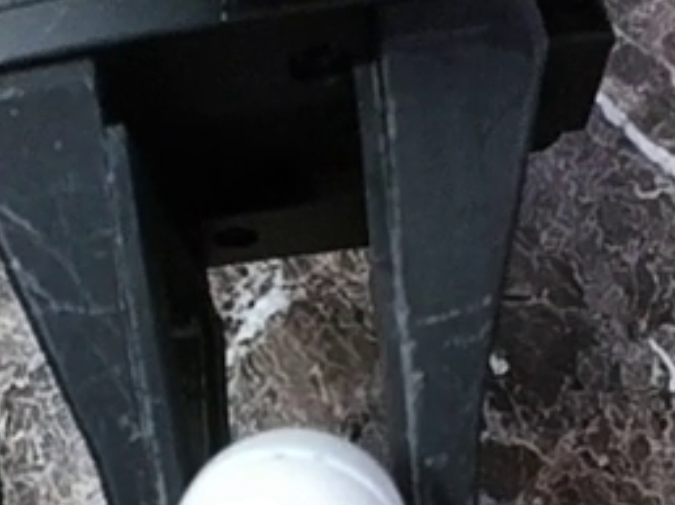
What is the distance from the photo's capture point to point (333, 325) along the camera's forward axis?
0.239 metres

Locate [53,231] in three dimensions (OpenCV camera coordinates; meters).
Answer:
(-0.032, -0.003, 0.098)

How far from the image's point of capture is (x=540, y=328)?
0.229m

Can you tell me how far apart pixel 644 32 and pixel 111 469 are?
0.250 m

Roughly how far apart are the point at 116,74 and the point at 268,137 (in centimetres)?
2.6

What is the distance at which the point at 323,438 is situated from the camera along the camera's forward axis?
8.4 centimetres

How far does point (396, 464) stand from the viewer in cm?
9.5

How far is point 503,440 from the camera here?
21.2 cm

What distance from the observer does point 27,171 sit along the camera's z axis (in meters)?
0.099

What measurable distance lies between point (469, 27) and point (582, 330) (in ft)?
0.471

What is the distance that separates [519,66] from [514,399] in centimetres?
13.5

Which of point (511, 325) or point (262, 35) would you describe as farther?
point (511, 325)

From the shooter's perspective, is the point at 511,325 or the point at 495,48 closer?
the point at 495,48

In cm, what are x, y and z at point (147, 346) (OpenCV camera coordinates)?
(-2.1, 1.0, 9.7)

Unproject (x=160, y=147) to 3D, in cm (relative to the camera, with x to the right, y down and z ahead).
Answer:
(-2.4, -1.5, 12.2)

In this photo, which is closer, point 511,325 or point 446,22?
point 446,22

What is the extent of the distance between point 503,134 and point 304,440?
1.58 inches

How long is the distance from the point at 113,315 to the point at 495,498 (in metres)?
0.134

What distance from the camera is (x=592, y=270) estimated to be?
23.6 centimetres

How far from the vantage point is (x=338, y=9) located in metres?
0.101

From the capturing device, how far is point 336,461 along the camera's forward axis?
0.081 meters
